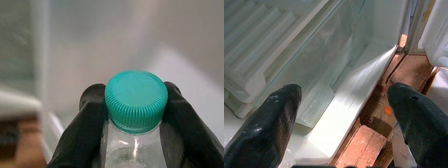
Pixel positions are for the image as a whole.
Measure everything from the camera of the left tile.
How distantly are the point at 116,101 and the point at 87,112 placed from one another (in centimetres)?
1.5

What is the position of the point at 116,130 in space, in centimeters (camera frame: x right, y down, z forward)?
(0.2, 2.3, 8.4)

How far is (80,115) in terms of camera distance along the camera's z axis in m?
0.07

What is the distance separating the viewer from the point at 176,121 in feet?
0.21

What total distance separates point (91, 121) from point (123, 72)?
0.114 feet

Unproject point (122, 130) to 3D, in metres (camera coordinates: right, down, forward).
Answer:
(0.005, 0.022, 0.079)

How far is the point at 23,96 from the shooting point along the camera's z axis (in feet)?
1.28

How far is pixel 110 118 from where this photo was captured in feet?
0.26

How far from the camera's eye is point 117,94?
0.253ft

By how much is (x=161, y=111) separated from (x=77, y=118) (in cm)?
3.7

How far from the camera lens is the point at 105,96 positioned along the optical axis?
0.260ft

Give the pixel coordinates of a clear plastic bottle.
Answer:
[136, 163]

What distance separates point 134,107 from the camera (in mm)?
72

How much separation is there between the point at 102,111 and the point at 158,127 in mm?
31

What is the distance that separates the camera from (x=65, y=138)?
6.1 centimetres

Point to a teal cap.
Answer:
(136, 100)
